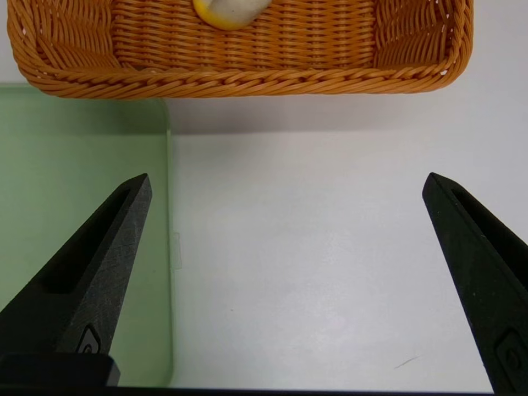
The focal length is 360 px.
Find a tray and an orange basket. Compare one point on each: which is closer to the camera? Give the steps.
Tray: pixel (11, 192), depth ≈ 30.0 cm
Orange basket: pixel (230, 82), depth ≈ 22.1 cm
Compare the depths: 22.1 < 30.0
Closer: orange basket
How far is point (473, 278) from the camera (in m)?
0.088
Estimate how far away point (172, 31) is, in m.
0.294
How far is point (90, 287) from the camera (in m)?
0.074
